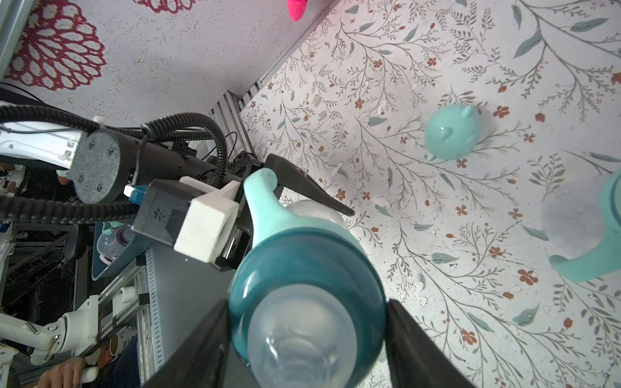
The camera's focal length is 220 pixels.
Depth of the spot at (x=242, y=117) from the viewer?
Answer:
approx. 57.6 cm
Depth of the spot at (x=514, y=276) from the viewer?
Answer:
approx. 25.9 cm
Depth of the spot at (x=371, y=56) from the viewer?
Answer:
approx. 41.4 cm
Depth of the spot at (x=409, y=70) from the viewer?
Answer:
approx. 37.1 cm
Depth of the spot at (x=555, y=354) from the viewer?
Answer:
approx. 23.2 cm
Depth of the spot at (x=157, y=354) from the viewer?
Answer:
approx. 57.1 cm
